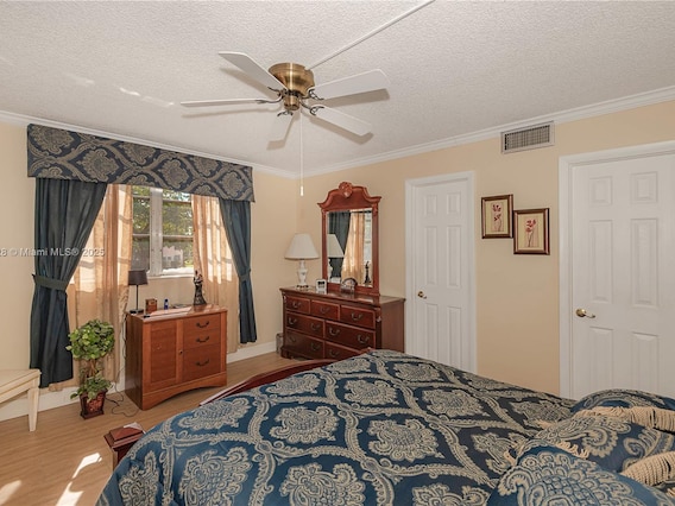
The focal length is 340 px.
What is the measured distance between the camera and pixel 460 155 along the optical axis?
3.48 metres

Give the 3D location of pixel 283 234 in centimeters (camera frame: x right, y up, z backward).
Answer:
(-79, 27, -498)

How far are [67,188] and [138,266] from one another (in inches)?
38.2

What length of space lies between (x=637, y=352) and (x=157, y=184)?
453cm

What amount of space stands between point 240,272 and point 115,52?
283 cm

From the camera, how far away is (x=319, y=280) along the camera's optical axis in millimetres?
4552

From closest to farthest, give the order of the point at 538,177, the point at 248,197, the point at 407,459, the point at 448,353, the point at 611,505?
the point at 611,505 < the point at 407,459 < the point at 538,177 < the point at 448,353 < the point at 248,197

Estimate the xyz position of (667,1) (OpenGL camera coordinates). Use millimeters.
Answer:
(1484, 1132, -1572)

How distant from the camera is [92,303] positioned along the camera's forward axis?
10.9ft

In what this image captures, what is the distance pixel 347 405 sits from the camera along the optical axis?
1563 millimetres

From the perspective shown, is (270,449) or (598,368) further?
(598,368)

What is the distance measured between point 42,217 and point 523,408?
386 centimetres

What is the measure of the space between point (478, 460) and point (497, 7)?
1.90m

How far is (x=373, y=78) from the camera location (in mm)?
1646

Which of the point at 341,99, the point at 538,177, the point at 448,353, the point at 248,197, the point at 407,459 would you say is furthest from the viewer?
the point at 248,197

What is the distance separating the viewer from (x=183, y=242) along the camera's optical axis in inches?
157

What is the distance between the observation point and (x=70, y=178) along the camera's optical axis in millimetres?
3081

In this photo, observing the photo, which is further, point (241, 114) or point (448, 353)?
point (448, 353)

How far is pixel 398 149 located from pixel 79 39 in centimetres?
290

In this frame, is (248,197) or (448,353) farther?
(248,197)

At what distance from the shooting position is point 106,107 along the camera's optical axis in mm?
2662

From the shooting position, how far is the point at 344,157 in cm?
418

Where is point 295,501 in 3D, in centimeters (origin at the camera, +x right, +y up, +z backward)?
(-12, -72, -99)
